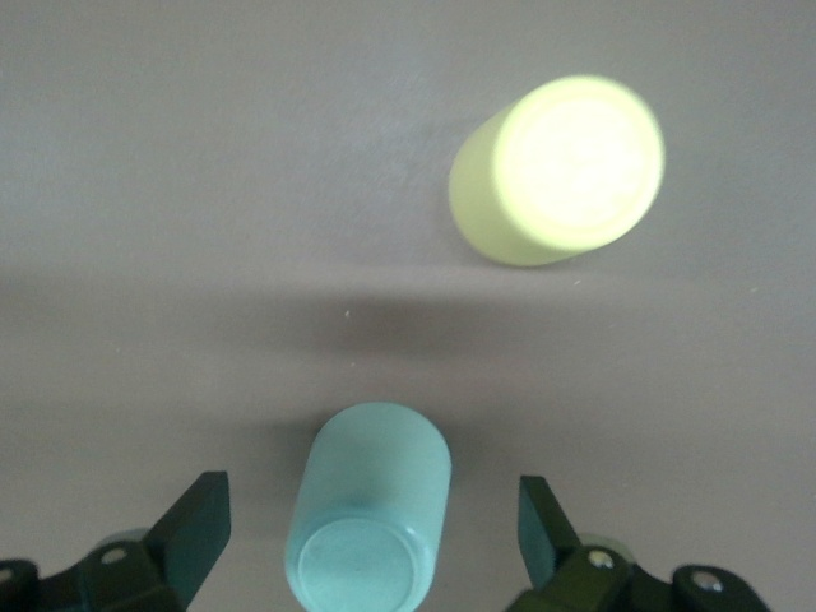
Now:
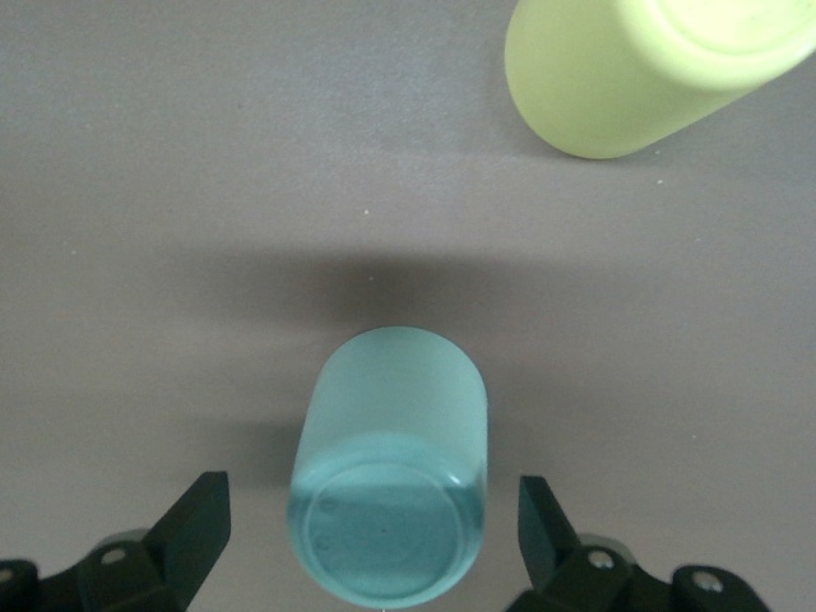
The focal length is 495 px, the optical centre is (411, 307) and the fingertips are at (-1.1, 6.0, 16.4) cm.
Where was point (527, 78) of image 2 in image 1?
[462, 215]
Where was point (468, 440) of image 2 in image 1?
[430, 502]
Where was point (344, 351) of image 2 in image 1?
[336, 423]
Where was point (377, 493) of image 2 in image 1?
[353, 543]
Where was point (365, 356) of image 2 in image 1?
[351, 429]
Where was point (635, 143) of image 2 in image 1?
[545, 260]
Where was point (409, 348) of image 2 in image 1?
[387, 424]
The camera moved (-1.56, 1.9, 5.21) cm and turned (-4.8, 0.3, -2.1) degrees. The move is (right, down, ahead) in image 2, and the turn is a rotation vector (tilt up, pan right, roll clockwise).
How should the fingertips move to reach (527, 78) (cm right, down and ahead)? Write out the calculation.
Same point in image 1: (462, 215)
Lens distortion: small
With the camera's turn undone = (462, 215) rotated by (4.8, -0.3, 2.1) degrees = (465, 173)
Shift in y = 173 − 78 = 95 px
Pixels from centre = 173 − 307 = -134 px
Depth = (focal length × move down − pixels from centre × move ahead) ÷ shift = (495 × 1.9 − (-134) × 5.21) ÷ 95 = (940.5 − (-698.14)) ÷ 95 = 1638.64 ÷ 95 = 17.2 cm
Right of the camera = (x − centre x) × depth ÷ focal length = (527 − 411) × 17.2 ÷ 495 = 4.0 cm
Down from the camera = (y − centre y) × depth ÷ focal length = (78 − 307) × 17.2 ÷ 495 = -8.0 cm
Offset = (right, down, depth) − fingertips = (4.0, -8.0, 17.2) − (-1.1, 6.0, 16.4) = (5.1, -14.0, 0.8) cm
Between the fingers? no
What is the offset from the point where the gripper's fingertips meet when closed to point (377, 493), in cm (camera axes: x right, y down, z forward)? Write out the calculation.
Same point in image 1: (353, 543)
Lens distortion: small
With the camera's turn undone = (353, 543) rotated by (4.8, -0.3, 2.1) degrees = (345, 492)
Shift in x = 345 − 377 = -32 px
Pixels from centre = 345 − 411 = -66 px
Depth = (focal length × move right − pixels from centre × move ahead) ÷ shift = (495 × (-1.56) − (-66) × 5.21) ÷ (-32) = (-772.2 − (-343.86)) ÷ (-32) = -428.34 ÷ (-32) = 13.4 cm
Right of the camera = (x − centre x) × depth ÷ focal length = (377 − 411) × 13.4 ÷ 495 = -0.9 cm
Down from the camera = (y − centre y) × depth ÷ focal length = (493 − 307) × 13.4 ÷ 495 = 5.0 cm
Offset = (right, down, depth) − fingertips = (-0.9, 5.0, 13.4) − (-1.1, 6.0, 16.4) = (0.2, -1.0, -3.0) cm
Between the fingers? maybe
